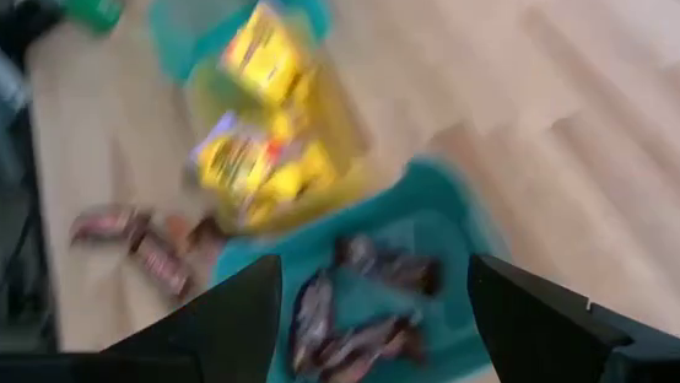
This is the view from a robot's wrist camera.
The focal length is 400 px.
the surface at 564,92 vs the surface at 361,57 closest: the surface at 564,92
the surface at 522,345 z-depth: 7.9 cm
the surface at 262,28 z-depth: 37.0 cm
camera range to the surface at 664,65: 32.6 cm
